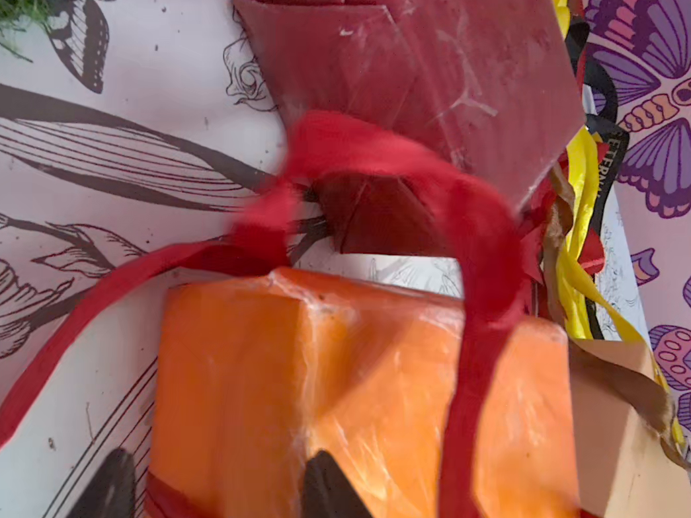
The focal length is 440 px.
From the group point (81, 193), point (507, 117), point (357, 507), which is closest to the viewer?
point (357, 507)

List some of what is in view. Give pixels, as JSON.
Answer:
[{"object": "ribbon bow", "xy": [364, 164]}]

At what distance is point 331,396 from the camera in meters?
0.107

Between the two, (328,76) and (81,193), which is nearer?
(81,193)

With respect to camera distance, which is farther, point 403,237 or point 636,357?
point 636,357

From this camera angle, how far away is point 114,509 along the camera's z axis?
0.073m

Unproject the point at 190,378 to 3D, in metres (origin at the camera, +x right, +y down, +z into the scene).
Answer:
(-0.048, 0.035, 0.131)

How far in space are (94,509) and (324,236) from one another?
0.170m

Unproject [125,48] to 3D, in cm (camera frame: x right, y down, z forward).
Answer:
(-8.3, -7.5, 15.0)

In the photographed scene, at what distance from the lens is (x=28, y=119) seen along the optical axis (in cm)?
12.2

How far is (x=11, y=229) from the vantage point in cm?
11.7

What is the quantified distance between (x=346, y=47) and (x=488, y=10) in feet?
0.224

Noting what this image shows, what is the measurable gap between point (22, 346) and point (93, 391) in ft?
0.091

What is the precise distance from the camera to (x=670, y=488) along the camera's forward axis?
14.49 inches

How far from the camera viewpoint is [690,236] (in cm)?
62.9

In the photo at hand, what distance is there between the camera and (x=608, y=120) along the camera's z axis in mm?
534

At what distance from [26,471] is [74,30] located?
139 millimetres

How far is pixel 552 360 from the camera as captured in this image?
0.611 feet
